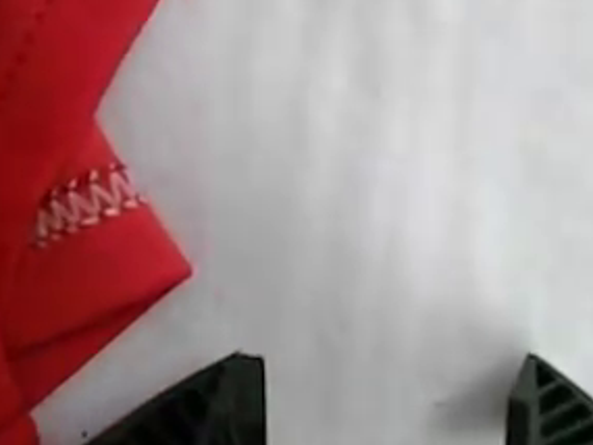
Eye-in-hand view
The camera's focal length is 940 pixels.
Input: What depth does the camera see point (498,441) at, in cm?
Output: approx. 12.3 cm
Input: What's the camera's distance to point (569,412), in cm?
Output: approx. 10.7 cm
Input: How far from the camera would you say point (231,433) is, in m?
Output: approx. 0.110 m
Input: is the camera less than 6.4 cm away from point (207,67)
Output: no
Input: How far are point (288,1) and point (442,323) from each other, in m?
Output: approx. 0.047 m
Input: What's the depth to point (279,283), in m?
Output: approx. 0.128 m
